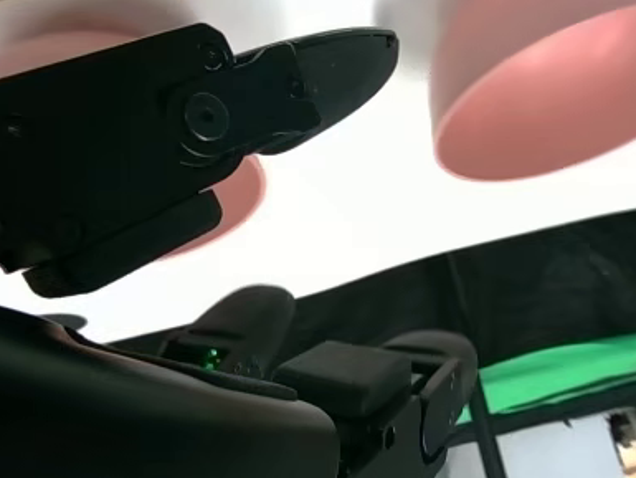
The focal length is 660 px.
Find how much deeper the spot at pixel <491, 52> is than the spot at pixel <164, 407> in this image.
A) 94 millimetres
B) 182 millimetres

B

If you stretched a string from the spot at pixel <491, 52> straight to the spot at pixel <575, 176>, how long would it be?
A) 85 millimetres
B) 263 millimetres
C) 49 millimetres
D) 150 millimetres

B

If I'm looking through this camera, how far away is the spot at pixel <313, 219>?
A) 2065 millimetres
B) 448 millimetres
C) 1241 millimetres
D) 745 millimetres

B

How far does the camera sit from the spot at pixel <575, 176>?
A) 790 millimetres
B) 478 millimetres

B

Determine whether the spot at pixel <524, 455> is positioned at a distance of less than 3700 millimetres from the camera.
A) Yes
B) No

A

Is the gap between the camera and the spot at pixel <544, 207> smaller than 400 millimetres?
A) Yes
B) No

B

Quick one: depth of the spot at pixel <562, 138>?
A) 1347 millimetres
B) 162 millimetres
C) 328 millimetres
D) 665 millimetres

C

